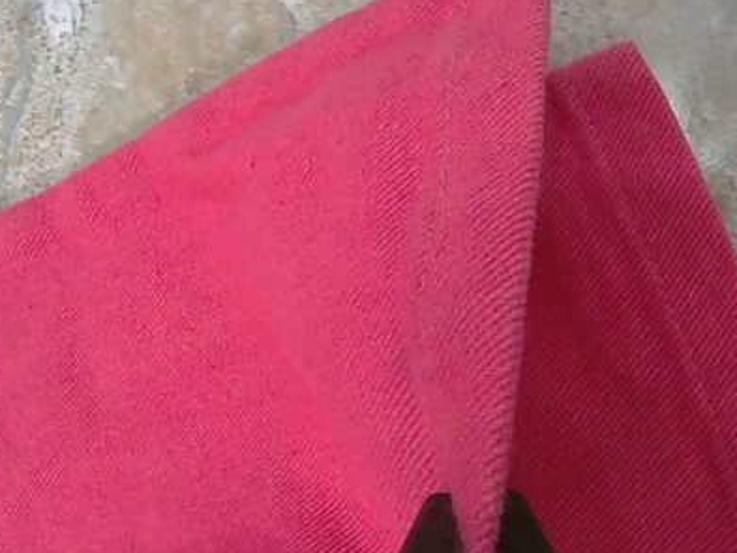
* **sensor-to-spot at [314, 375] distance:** 16.4 centimeters
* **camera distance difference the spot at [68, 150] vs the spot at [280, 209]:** 3.7 centimeters
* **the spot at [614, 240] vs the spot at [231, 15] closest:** the spot at [614, 240]
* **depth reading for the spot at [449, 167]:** 13.6 centimeters
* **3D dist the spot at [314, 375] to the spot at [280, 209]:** 3.8 centimeters
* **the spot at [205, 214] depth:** 18.7 centimeters
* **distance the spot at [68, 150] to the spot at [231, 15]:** 5.8 centimeters
